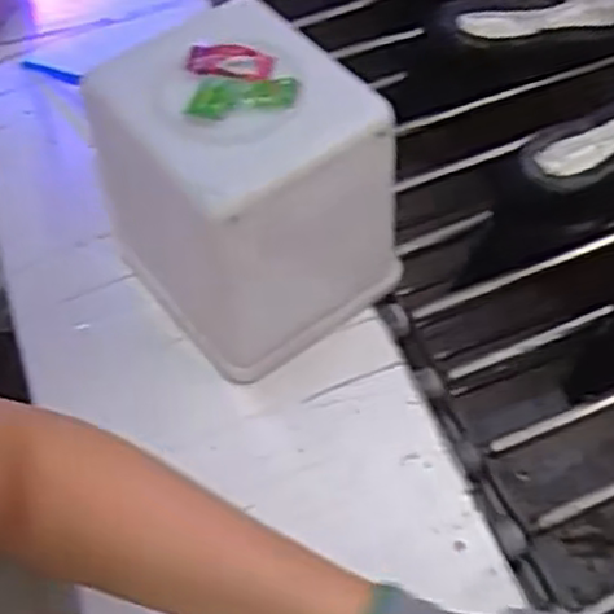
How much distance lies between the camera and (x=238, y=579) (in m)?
0.412

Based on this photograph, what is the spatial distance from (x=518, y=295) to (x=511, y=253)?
0.143 ft

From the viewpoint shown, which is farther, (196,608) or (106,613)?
(106,613)

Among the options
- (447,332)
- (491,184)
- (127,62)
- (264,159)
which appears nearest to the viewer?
(264,159)

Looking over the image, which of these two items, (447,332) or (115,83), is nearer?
(115,83)

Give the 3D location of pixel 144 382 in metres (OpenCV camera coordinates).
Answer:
(-0.109, 0.051, 0.629)

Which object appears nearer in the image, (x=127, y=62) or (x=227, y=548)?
(x=227, y=548)

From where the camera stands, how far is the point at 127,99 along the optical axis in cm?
53.5

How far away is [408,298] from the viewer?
672 mm

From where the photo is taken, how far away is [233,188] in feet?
1.618

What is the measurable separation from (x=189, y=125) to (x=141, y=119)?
28mm

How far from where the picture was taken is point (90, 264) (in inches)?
26.66

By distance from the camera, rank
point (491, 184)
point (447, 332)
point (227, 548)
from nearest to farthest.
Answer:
1. point (227, 548)
2. point (447, 332)
3. point (491, 184)

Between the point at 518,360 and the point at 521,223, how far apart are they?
0.386 ft

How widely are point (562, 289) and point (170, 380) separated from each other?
0.951 ft

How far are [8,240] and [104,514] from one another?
35.7cm

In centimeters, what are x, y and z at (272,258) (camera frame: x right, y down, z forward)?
(-2.0, -2.9, 55.0)

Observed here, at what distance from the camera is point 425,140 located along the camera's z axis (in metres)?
0.787

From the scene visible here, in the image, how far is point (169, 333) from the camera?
2.085 feet

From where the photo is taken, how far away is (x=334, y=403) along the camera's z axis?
23.33 inches

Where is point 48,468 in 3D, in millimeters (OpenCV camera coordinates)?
(-112, 70, 410)

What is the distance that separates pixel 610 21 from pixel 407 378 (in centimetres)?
39.6

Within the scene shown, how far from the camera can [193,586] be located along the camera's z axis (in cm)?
42.0
